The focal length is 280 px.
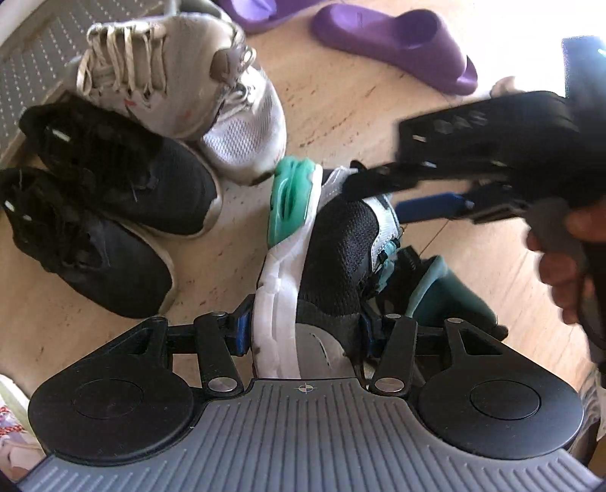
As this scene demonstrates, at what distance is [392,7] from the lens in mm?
312

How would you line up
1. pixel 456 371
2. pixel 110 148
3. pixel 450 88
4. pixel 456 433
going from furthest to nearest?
pixel 450 88, pixel 110 148, pixel 456 371, pixel 456 433

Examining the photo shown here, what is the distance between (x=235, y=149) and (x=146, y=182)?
86 mm

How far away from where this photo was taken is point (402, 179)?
12.0 centimetres

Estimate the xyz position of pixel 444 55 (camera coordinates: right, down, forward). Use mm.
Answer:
(186, -248, 289)

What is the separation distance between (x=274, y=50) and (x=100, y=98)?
20.7 cm

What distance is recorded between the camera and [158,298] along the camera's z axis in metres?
0.237

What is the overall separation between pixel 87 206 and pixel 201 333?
0.207 m

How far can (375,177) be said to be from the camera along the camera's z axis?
5.11 inches

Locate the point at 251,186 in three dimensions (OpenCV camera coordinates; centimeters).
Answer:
(-5.6, -5.2, 27.6)

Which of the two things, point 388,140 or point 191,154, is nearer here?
point 191,154

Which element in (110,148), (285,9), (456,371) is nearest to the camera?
(456,371)

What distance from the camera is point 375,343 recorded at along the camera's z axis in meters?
0.101

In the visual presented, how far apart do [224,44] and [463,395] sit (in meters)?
0.176

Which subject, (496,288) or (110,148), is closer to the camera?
(110,148)

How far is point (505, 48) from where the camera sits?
1.290 feet

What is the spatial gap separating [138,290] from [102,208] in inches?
3.23

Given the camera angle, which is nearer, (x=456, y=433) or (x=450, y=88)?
(x=456, y=433)

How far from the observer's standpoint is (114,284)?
0.695 ft

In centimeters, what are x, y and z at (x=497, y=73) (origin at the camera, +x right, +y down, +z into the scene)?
(36.6, -31.7, 37.9)

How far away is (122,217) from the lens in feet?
0.711

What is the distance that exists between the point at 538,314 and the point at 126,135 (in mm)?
637

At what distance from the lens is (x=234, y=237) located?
27.7cm
